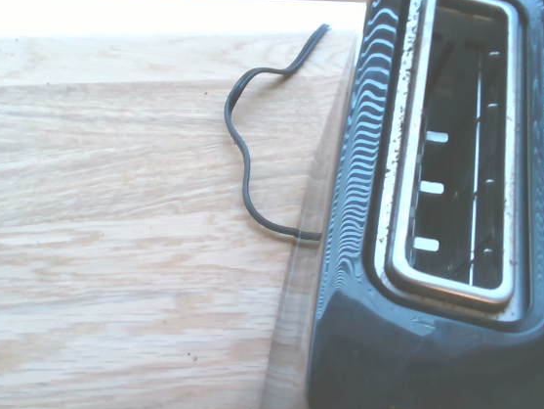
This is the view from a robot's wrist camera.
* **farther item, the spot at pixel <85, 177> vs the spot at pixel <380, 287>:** the spot at pixel <85, 177>
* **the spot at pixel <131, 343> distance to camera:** 296 millimetres
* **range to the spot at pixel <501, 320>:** 173 millimetres
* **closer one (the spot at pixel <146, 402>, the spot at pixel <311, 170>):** the spot at pixel <146, 402>
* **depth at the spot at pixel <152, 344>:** 297 millimetres
